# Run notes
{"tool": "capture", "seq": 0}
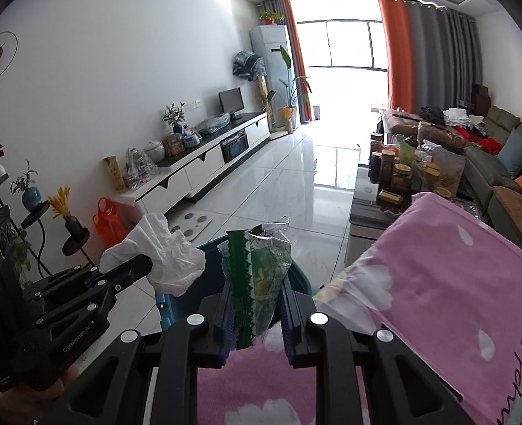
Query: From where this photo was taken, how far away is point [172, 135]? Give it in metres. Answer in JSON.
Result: {"estimate_m": 1.72}
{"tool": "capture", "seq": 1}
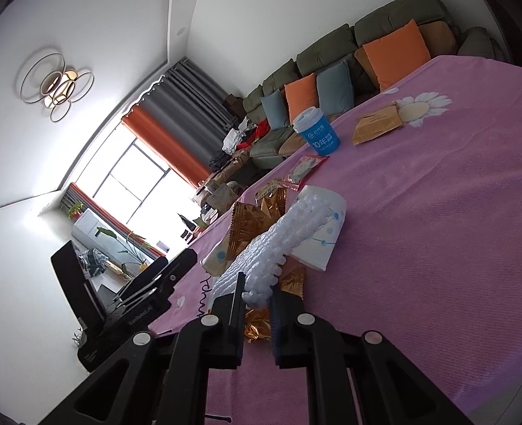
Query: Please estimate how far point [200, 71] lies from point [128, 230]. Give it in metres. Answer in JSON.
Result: {"estimate_m": 3.20}
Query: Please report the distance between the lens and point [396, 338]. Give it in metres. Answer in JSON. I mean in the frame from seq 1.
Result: {"estimate_m": 0.11}
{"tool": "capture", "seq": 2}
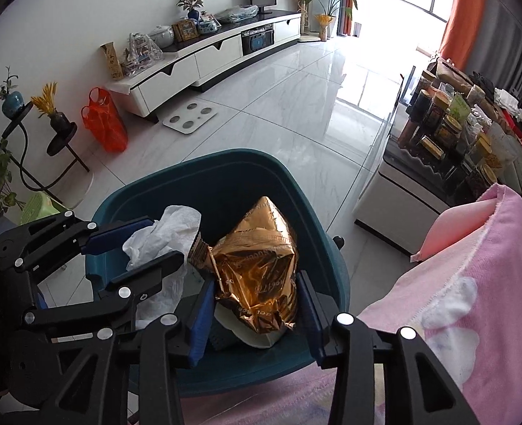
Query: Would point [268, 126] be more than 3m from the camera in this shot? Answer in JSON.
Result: {"estimate": false}
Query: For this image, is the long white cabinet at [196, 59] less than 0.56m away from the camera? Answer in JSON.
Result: {"estimate": false}
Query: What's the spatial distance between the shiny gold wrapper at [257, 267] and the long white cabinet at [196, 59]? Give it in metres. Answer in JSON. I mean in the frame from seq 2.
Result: {"estimate_m": 1.61}
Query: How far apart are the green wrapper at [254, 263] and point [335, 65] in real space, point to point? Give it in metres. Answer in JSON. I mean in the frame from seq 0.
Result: {"estimate_m": 4.62}
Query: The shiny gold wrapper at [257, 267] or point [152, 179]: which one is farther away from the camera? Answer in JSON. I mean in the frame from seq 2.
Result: {"estimate": "point [152, 179]"}
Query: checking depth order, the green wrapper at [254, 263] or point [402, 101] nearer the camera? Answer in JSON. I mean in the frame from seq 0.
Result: {"estimate": "green wrapper at [254, 263]"}
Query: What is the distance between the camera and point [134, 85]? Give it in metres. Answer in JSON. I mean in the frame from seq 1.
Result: {"estimate_m": 2.73}
